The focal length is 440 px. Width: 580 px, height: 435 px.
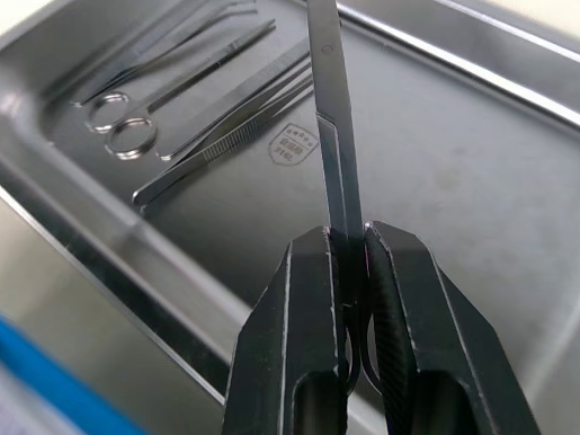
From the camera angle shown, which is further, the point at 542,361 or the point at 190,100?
the point at 190,100

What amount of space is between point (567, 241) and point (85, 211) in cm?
19.4

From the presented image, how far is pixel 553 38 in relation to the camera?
0.19 metres

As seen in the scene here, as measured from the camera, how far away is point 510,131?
0.642 ft

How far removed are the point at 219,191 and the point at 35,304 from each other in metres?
0.08

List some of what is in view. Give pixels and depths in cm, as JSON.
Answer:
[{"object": "slim blade", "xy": [332, 114], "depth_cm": 9.8}]

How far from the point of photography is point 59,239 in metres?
0.17

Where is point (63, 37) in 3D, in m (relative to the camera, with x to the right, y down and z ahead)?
(-0.115, -0.091, 0.224)

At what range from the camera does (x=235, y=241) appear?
0.581 feet

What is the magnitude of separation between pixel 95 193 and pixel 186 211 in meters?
0.04

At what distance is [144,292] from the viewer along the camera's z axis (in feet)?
0.53

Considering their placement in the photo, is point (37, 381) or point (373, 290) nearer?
point (373, 290)

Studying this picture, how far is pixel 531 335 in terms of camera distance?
153 millimetres

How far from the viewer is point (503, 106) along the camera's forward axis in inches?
7.97

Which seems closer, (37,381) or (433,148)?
(37,381)

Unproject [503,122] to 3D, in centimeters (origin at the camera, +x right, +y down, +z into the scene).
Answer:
(9.8, -4.4, 19.8)

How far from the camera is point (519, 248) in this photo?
169mm

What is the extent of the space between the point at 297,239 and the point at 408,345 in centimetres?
3.4
